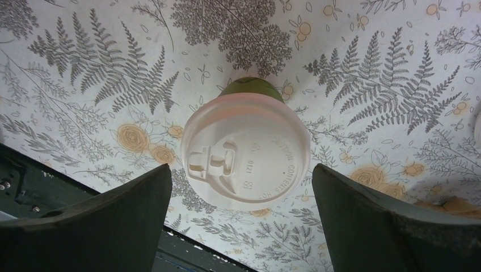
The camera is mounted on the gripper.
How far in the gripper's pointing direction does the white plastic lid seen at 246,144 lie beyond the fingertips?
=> 13mm
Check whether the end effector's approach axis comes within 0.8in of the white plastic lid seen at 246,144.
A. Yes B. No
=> A
